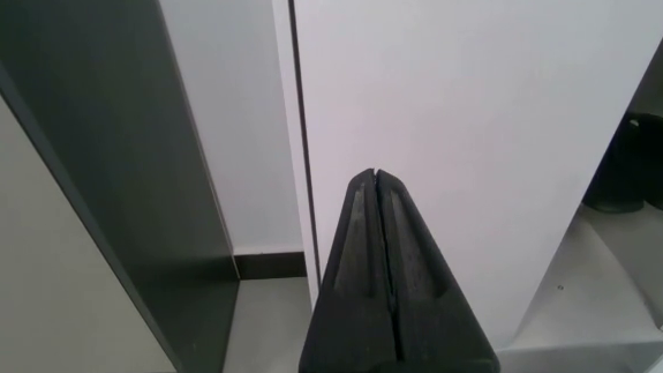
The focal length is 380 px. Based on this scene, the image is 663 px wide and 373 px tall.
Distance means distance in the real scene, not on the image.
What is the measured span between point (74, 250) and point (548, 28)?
377mm

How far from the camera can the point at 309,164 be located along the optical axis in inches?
10.74

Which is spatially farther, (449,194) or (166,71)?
(166,71)

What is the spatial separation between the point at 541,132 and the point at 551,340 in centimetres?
34.3

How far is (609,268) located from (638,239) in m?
0.058

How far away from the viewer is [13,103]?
9.52 inches

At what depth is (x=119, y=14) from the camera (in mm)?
356

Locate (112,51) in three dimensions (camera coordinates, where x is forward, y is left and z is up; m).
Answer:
(0.343, 0.189, 0.116)

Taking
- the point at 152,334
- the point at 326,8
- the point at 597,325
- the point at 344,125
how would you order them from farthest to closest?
the point at 597,325 > the point at 152,334 > the point at 344,125 > the point at 326,8

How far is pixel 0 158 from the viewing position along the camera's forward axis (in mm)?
263

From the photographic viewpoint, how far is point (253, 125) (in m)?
0.533

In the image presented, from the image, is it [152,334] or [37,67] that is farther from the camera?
[152,334]

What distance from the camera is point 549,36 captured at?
22.3 cm

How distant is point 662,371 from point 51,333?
0.801 meters

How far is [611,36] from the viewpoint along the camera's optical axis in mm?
224

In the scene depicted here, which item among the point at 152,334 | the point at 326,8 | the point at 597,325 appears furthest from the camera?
the point at 597,325

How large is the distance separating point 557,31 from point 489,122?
6.4 centimetres

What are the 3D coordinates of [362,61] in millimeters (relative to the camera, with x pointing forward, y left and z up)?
(228, -18, 73)

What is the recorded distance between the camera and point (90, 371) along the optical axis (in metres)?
0.450

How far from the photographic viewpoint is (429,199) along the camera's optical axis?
0.298 meters

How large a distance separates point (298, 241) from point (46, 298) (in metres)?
0.376

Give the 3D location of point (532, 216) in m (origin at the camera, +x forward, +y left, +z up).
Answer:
(0.315, -0.167, -0.025)

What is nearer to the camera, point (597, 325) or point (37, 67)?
point (37, 67)
